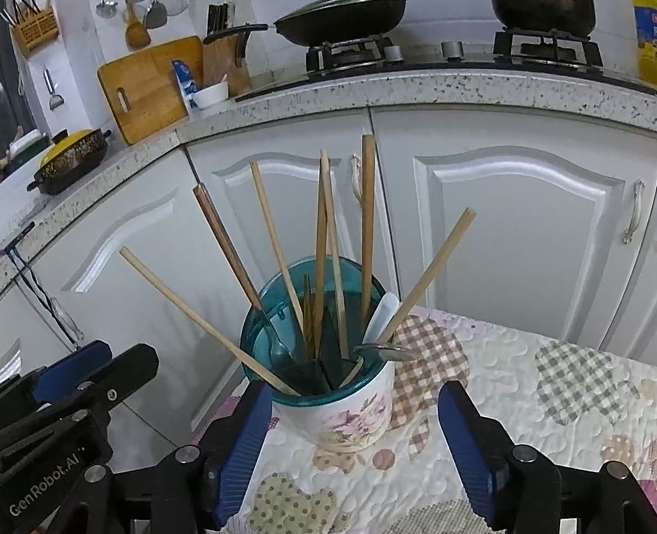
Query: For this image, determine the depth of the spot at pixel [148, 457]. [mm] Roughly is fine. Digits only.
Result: 635
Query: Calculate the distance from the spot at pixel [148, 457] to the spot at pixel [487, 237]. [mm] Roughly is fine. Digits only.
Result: 874
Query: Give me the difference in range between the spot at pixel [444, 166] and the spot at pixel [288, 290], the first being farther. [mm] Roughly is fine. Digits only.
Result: 181
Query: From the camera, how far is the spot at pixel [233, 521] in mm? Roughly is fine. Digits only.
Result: 233
